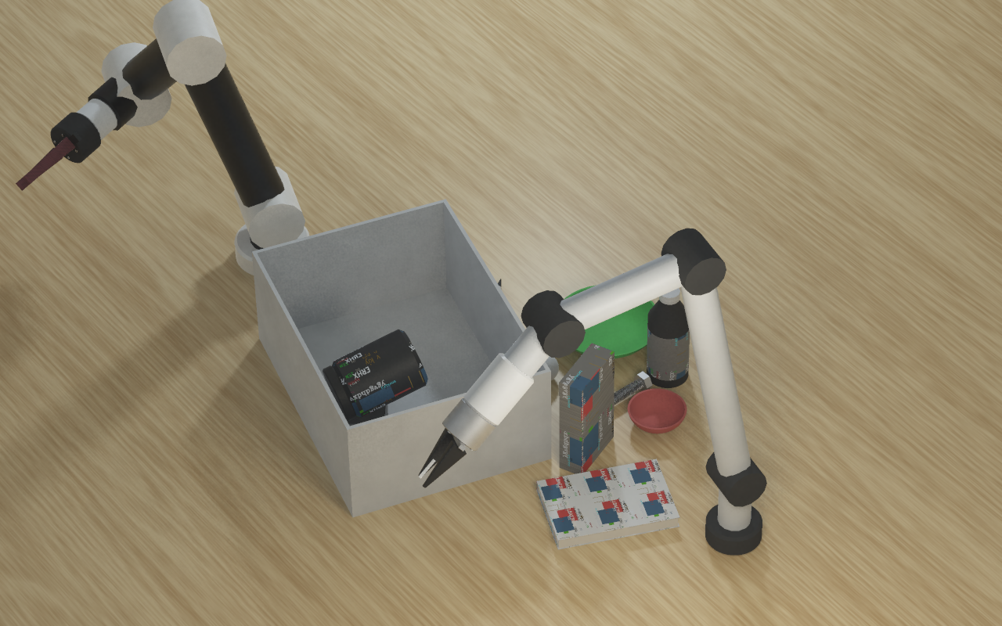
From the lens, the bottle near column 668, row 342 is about 4.85 m away.
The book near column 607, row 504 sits 4.71 m from the camera.
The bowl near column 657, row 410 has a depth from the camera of 4.87 m.
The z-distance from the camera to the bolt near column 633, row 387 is 4.88 m.
